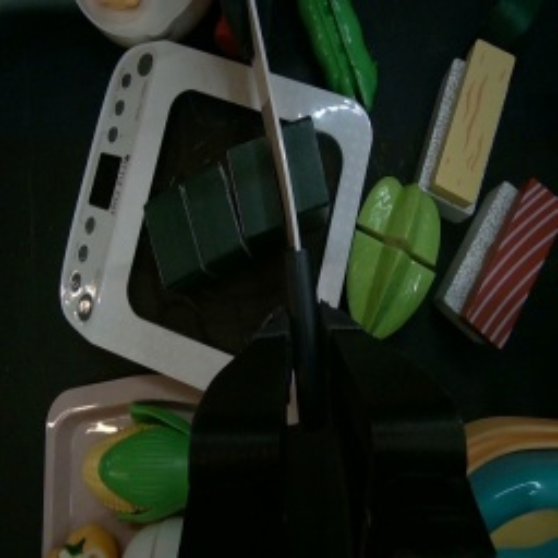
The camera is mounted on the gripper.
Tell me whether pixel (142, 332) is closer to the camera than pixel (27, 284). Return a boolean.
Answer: true
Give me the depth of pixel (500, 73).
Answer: 22.5 centimeters
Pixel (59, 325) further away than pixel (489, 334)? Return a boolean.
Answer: true
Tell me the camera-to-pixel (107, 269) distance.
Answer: 22.9 centimeters
